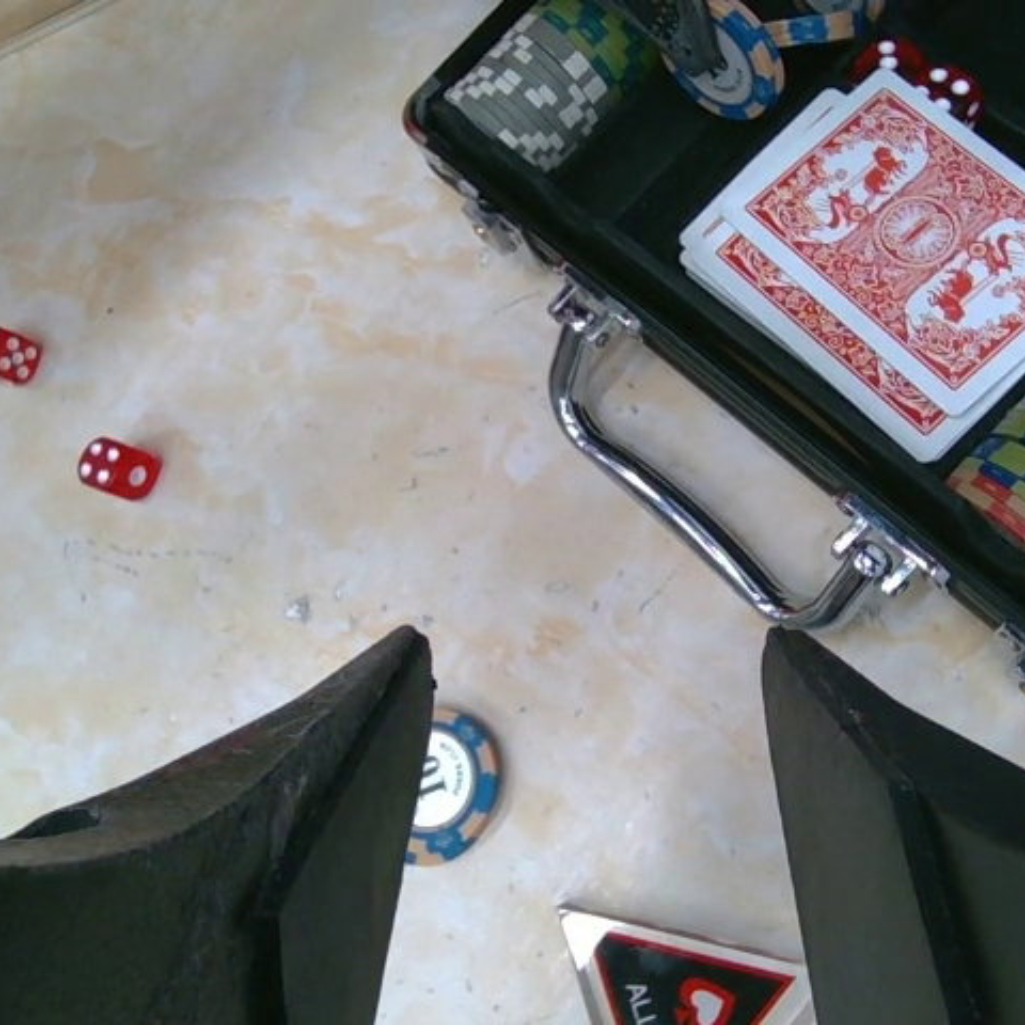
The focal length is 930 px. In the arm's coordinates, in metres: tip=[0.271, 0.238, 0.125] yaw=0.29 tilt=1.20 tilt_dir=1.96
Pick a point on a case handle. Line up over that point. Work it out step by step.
Case handle: at (590, 319)
Going straight down, the gripper lands at: (703, 720)
Offset right in the picture ≈ -0.024 m
Offset up in the picture ≈ 0.105 m
Picture right, in the arm's axes = (cos(yaw), sin(yaw)) = (cos(0.29), sin(0.29)) = (0.958, 0.286)
Picture up, in the arm's axes = (-sin(yaw), cos(yaw)) = (-0.286, 0.958)
Move = offset right × picture right + offset up × picture up = -0.024 × (0.958, 0.286) + 0.105 × (-0.286, 0.958) = (-0.053, 0.094) m
Target = tip + move = (0.271, 0.238) + (-0.053, 0.094) = (0.218, 0.332) m
Distance to move = √((-0.053)² + 0.094²) = 0.108 m
Lined up before moving (within 0.02 m)? 0.108 ≥ 0.02, so no
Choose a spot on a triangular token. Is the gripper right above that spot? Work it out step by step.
Triangular token: at (660, 976)
Going straight down, the gripper lands at: (703, 720)
Offset right in the picture ≈ -0.012 m
Offset up in the picture ≈ -0.064 m
Picture right, in the arm's axes = (cos(yaw), sin(yaw)) = (cos(0.29), sin(0.29)) = (0.958, 0.286)
Picture up, in the arm's axes = (-sin(yaw), cos(yaw)) = (-0.286, 0.958)
Move = offset right × picture right + offset up × picture up = -0.012 × (0.958, 0.286) + (-0.064) × (-0.286, 0.958) = (0.007, -0.065) m
Target = tip + move = (0.271, 0.238) + (0.007, -0.065) = (0.278, 0.173) m
Distance to move = √(0.007² + (-0.065)²) = 0.065 m
Lined up (within 0.02 m)? 0.065 ≥ 0.02, so no
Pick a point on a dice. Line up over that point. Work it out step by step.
Dice: at (118, 468)
Going straight down, the gripper lands at: (703, 720)
Offset right in the picture ≈ -0.190 m
Offset up in the picture ≈ 0.083 m
Picture right, in the arm's axes = (cos(yaw), sin(yaw)) = (cos(0.29), sin(0.29)) = (0.958, 0.286)
Picture up, in the arm's axes = (-sin(yaw), cos(yaw)) = (-0.286, 0.958)
Move = offset right × picture right + offset up × picture up = -0.190 × (0.958, 0.286) + 0.083 × (-0.286, 0.958) = (-0.206, 0.025) m
Target = tip + move = (0.271, 0.238) + (-0.206, 0.025) = (0.065, 0.263) m
Distance to move = √((-0.206)² + 0.025²) = 0.208 m
Lined up before moving (within 0.02 m)? 0.208 ≥ 0.02, so no
